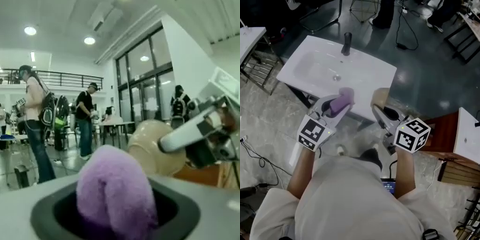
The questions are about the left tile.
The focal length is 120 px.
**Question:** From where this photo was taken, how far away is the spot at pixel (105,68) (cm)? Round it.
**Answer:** Close to 667 cm.

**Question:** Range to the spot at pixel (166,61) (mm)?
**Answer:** I'd say 3951 mm.

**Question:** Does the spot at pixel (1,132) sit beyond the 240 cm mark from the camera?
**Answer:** Nope.

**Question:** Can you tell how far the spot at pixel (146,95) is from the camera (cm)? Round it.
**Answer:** I'd say 486 cm.

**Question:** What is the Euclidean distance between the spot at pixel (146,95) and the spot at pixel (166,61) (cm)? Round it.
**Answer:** Around 156 cm, point to point.

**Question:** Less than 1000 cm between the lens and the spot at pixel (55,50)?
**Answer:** Yep.

